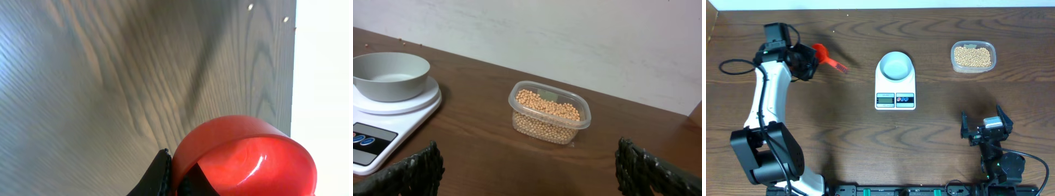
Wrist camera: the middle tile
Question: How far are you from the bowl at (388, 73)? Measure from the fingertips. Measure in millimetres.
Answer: ~373 millimetres.

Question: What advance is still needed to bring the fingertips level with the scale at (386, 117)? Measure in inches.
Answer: ~6.5 inches.

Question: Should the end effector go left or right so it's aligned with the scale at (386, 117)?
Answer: Left.

